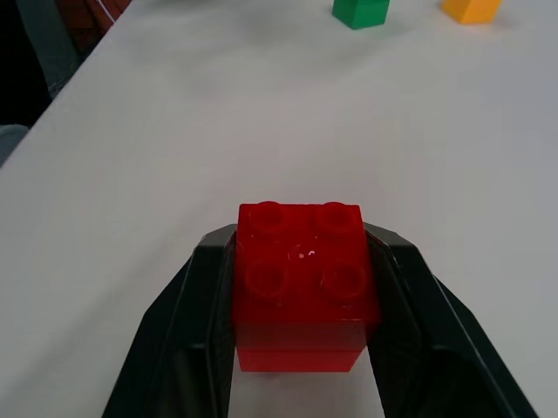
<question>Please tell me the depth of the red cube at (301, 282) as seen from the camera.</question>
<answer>~0.077 m</answer>
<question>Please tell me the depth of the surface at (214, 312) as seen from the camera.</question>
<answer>~0.060 m</answer>
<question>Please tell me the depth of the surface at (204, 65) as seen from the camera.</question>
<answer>~0.235 m</answer>
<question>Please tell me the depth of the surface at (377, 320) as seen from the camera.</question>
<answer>~0.072 m</answer>
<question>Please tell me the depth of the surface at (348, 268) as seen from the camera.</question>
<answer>~0.076 m</answer>
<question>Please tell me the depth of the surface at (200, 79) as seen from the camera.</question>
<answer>~0.225 m</answer>
